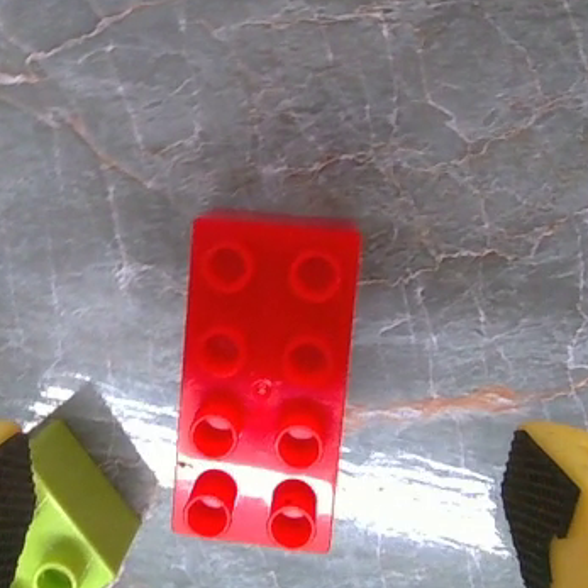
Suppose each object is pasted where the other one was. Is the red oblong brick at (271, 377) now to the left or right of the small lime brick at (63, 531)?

left

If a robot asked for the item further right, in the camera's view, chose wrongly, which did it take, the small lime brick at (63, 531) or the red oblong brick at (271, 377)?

the small lime brick

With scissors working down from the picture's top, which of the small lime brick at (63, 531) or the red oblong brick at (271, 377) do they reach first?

the red oblong brick

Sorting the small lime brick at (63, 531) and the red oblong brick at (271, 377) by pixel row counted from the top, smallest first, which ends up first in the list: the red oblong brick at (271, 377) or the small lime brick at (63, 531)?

the red oblong brick

